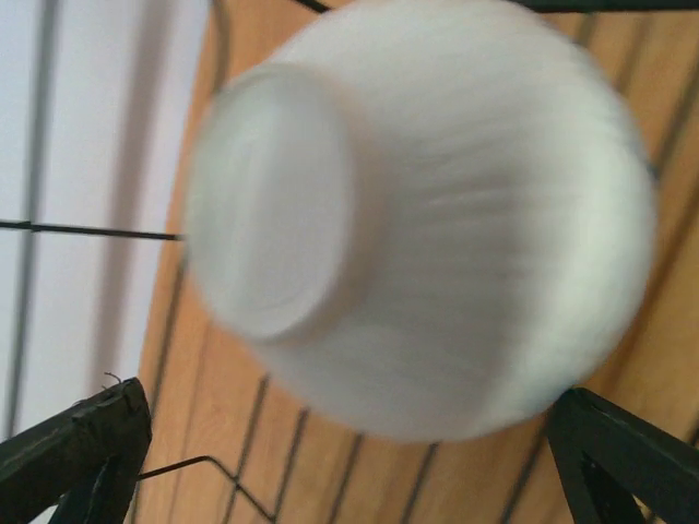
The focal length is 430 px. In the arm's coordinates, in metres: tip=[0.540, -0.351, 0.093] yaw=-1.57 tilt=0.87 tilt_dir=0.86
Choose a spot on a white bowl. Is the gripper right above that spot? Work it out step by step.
White bowl: at (437, 218)
Going straight down, the gripper lands at: (348, 410)
Gap right in the image ≈ 0.025 m
Gap up in the image ≈ 0.039 m
Image right, in the arm's axes = (cos(yaw), sin(yaw)) = (cos(-1.57), sin(-1.57)) = (0.001, -1.000)
Image up, in the arm's axes = (-sin(yaw), cos(yaw)) = (1.000, 0.001)
Move = gap right × image right + gap up × image up = 0.025 × (0.001, -1.000) + 0.039 × (1.000, 0.001) = (0.039, -0.025) m
Goal = tip + move = (0.540, -0.351) + (0.039, -0.025) = (0.579, -0.376) m
Length of the move = √(0.039² + (-0.025)²) = 0.046 m
Lined up (within 0.02 m)? 0.046 ≥ 0.02, so no
